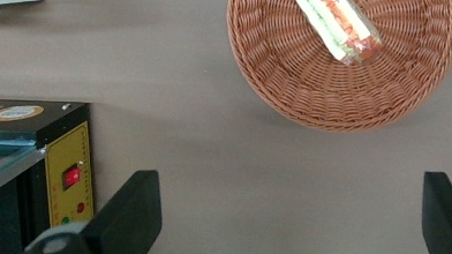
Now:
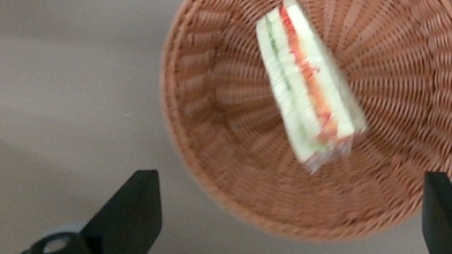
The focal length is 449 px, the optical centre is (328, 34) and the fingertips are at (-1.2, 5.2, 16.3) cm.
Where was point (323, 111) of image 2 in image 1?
[347, 25]
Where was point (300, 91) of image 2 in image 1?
[328, 17]
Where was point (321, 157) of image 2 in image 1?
[352, 55]
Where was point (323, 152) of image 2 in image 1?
[353, 52]
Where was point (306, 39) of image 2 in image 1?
out of view
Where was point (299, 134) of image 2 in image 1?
[333, 43]
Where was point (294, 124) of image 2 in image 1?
[329, 38]
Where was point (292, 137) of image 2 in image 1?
[329, 47]
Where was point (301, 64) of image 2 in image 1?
out of view
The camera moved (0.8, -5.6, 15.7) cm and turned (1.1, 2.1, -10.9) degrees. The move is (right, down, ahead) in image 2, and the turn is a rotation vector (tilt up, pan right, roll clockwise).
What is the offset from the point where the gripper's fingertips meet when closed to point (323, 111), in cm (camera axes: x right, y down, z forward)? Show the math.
Match in image 1: (347, 25)
Lens distortion: small
Corrected for the turn = (347, 25) rotated by (-1.1, -2.1, 10.9) degrees = (331, 36)
Shift in y = 36 - 111 = -75 px
Pixels from centre = 36 - 34 = 2 px
Depth = (focal length × move down - pixels from centre × move ahead) / shift = (449 × (-5.6) - 2 × 15.7) / (-75) = (-2514.4 - 31.4) / (-75) = -2545.8 / (-75) = 33.9 cm
Right of the camera = (x - centre x) × depth / focal length = (323 - 328) × 33.9 / 449 = -0.4 cm
Down from the camera = (y - centre y) × depth / focal length = (111 - 34) × 33.9 / 449 = 5.8 cm
From the fingertips = (right, down, depth) - fingertips = (-0.4, 5.8, 33.9) - (-1.2, 5.2, 16.3) = (0.8, 0.6, 17.6) cm
Between the fingers? no
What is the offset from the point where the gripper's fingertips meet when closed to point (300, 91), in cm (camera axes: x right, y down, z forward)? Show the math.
Match in image 1: (328, 17)
Lens distortion: small
Corrected for the turn = (328, 17) rotated by (-1.1, -2.1, 10.9) degrees = (314, 24)
Shift in y = 24 - 91 = -67 px
Pixels from centre = 24 - 34 = -10 px
Depth = (focal length × move down - pixels from centre × move ahead) / shift = (449 × (-5.6) - (-10) × 15.7) / (-67) = (-2514.4 - (-157)) / (-67) = -2357.4 / (-67) = 35.2 cm
Right of the camera = (x - centre x) × depth / focal length = (300 - 328) × 35.2 / 449 = -2.2 cm
Down from the camera = (y - centre y) × depth / focal length = (91 - 34) × 35.2 / 449 = 4.5 cm
From the fingertips = (right, down, depth) - fingertips = (-2.2, 4.5, 35.2) - (-1.2, 5.2, 16.3) = (-1.0, -0.7, 18.9) cm
Between the fingers? no
